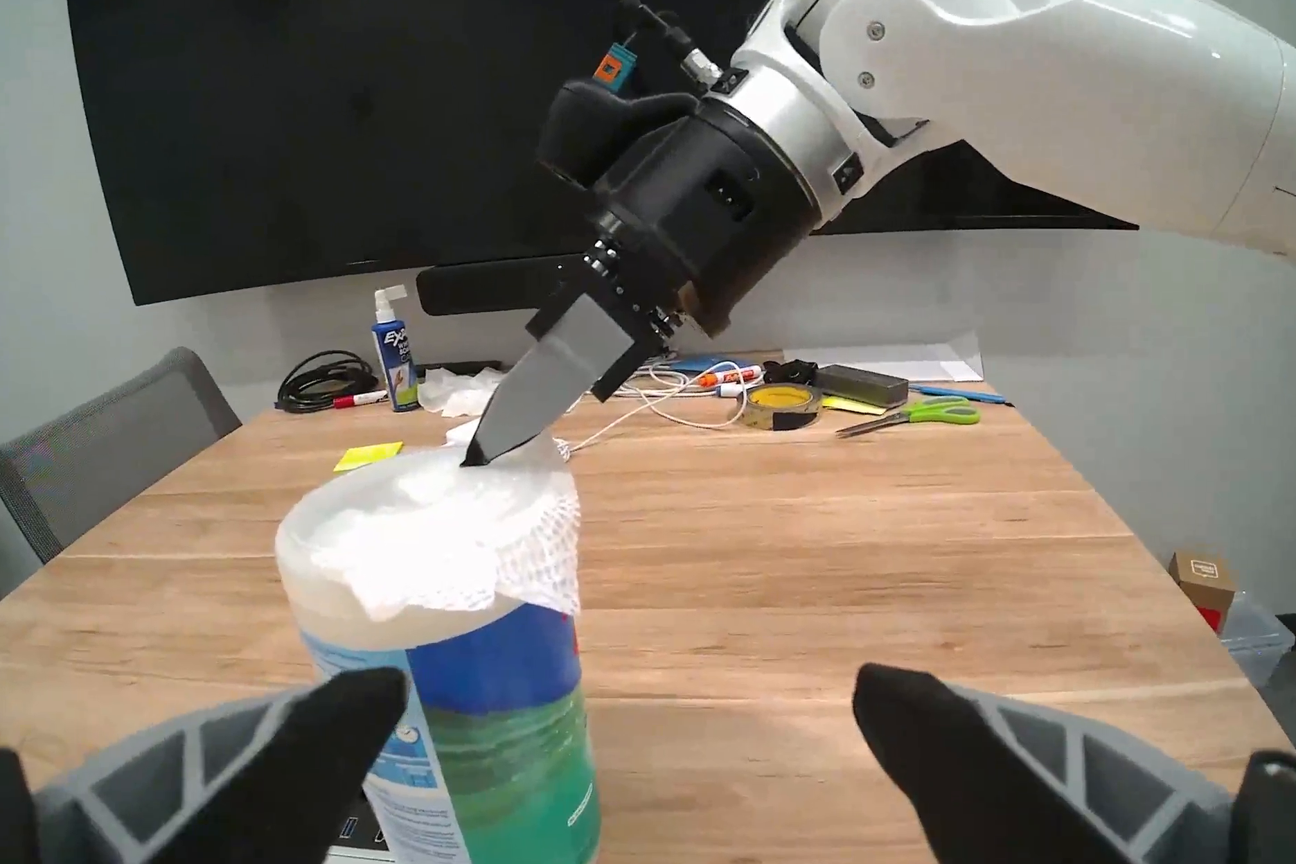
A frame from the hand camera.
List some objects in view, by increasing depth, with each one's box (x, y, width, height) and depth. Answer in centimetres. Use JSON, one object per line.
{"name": "green scissors", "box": [836, 396, 145, 42], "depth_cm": 83.9}
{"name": "yellow tape roll", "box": [740, 385, 80, 46], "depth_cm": 84.4}
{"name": "blue spray bottle", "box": [373, 285, 46, 127], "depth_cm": 100.6}
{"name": "small cardboard box", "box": [1168, 551, 69, 82], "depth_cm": 116.0}
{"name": "black coiled cable", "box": [274, 350, 107, 64], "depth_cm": 119.3}

